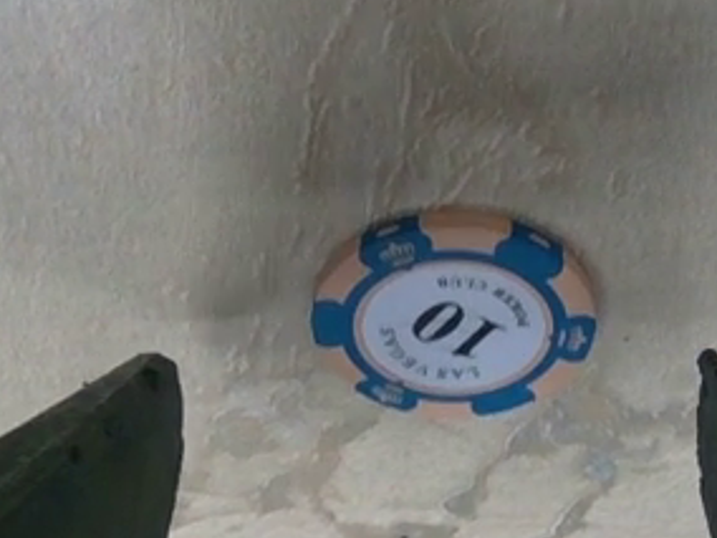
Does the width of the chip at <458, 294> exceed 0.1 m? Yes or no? No
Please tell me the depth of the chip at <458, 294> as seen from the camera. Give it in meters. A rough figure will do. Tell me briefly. The chip at <458, 294> sits about 0.15 m away.
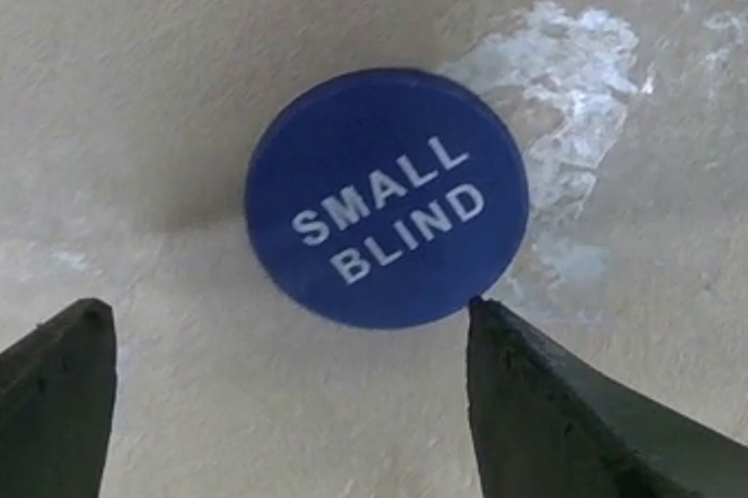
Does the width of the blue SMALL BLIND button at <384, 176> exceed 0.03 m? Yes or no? Yes
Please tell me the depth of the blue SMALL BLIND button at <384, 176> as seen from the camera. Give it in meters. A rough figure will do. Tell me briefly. The blue SMALL BLIND button at <384, 176> sits about 0.15 m away.
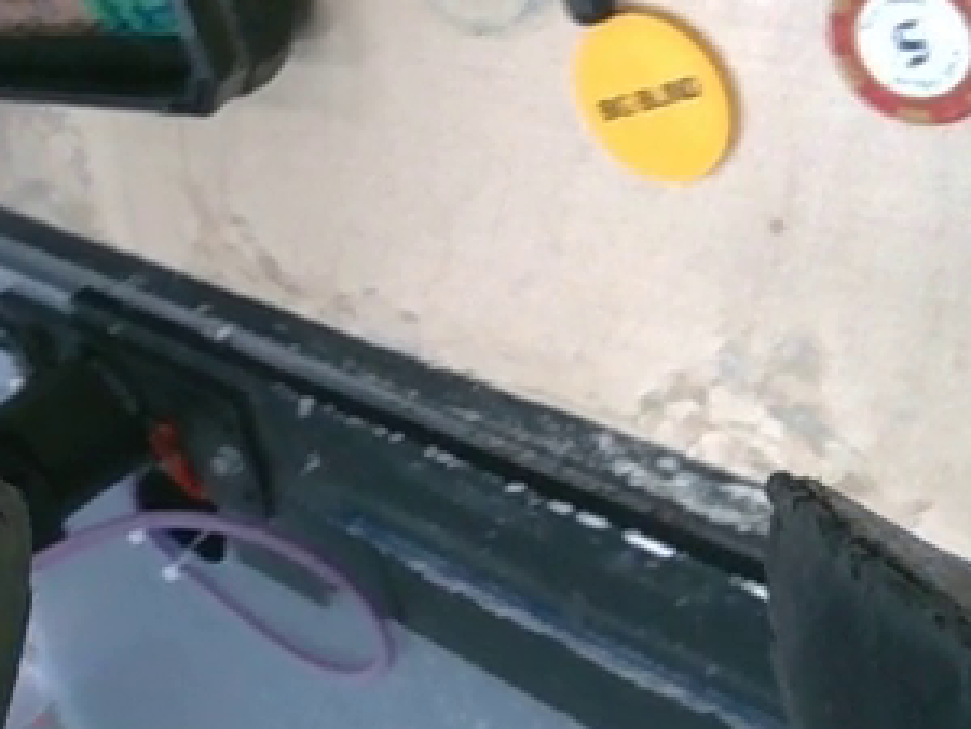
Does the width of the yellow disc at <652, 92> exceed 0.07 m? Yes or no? No
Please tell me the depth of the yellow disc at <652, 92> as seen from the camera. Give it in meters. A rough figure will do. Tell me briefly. The yellow disc at <652, 92> sits about 0.36 m away.
